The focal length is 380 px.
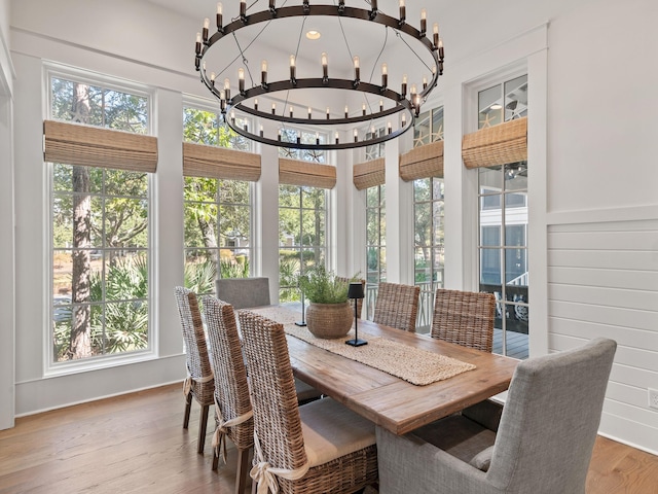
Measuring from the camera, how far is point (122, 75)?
11.0 feet

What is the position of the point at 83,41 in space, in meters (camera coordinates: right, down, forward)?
(-2.06, -1.72, 3.17)

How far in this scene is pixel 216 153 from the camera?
12.6 feet

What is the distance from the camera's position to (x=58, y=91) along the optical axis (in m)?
3.18

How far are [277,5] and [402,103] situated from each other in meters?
2.10

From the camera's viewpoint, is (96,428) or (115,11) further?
(115,11)

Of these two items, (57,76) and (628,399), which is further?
(57,76)

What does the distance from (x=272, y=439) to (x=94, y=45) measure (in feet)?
11.5

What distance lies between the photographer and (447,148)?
3.55 metres

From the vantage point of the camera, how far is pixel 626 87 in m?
2.44

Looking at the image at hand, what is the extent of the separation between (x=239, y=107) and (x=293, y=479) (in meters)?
2.18

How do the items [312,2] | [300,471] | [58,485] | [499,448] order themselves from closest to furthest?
[499,448] < [300,471] < [58,485] < [312,2]

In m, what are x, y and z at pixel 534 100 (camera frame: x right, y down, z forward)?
(1.57, -1.12, 2.89)

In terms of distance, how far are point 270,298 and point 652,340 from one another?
3240 millimetres

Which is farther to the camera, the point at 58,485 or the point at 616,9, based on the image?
the point at 616,9

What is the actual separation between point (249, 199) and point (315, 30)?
1.88 m

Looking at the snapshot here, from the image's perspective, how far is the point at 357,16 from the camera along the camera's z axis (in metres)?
1.69

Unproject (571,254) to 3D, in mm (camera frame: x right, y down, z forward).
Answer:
(1728, 55, 2693)

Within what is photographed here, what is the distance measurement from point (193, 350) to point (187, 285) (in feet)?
5.08

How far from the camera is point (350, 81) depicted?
6.74 ft

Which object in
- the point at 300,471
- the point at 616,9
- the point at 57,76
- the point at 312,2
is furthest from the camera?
the point at 312,2

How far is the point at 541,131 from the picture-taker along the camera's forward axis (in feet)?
9.32

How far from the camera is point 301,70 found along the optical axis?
177 inches
